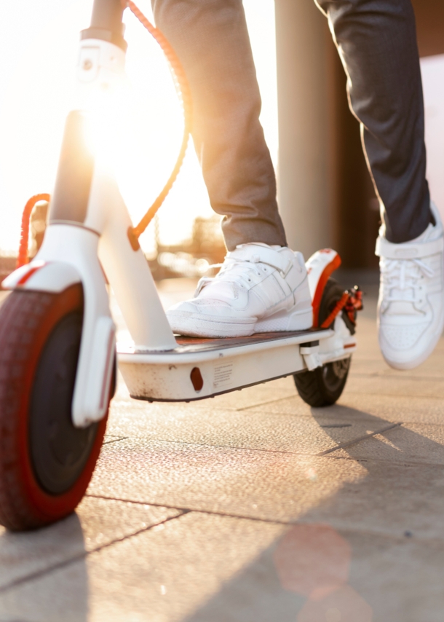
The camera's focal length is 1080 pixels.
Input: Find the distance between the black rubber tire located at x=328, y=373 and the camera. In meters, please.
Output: ~2.074 m
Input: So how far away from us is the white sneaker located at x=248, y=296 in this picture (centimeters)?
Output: ~169.1 cm
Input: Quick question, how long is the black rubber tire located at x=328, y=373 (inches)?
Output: ~9.6 in
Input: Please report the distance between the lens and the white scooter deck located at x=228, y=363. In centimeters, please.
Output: ~157.6 cm
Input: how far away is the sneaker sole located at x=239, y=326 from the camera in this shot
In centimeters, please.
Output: ~167.4 cm
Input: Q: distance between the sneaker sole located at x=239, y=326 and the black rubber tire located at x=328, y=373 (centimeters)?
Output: ~44.7 cm
